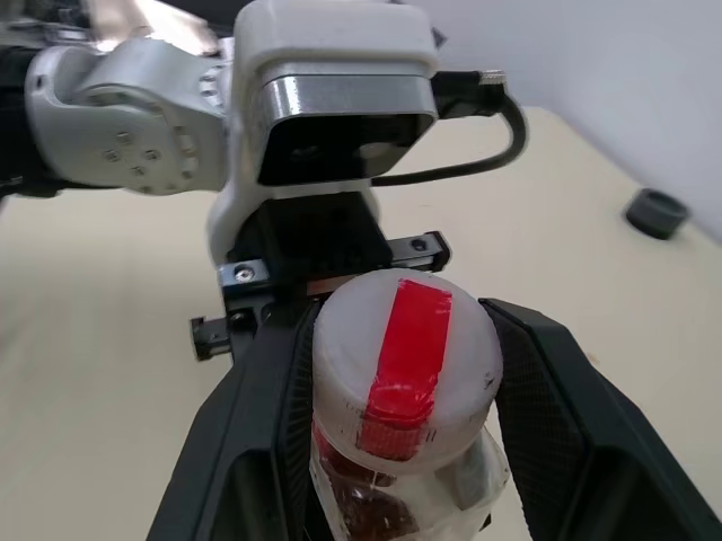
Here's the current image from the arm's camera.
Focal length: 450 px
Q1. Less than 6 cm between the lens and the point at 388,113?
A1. No

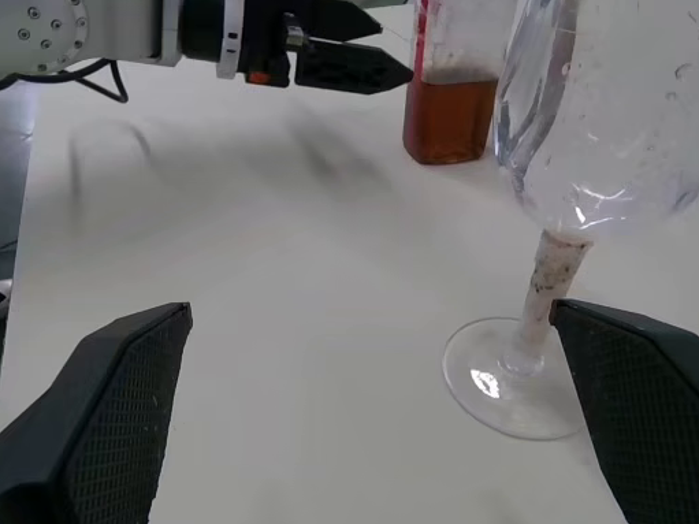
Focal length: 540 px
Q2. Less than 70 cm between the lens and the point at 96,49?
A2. Yes

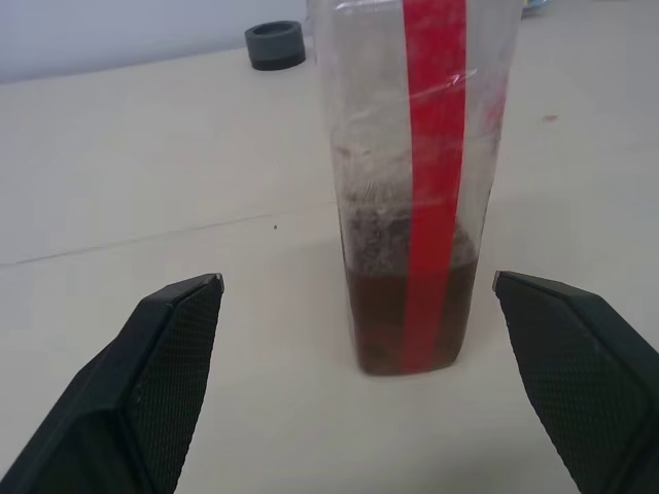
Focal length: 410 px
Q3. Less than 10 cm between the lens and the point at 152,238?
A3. No

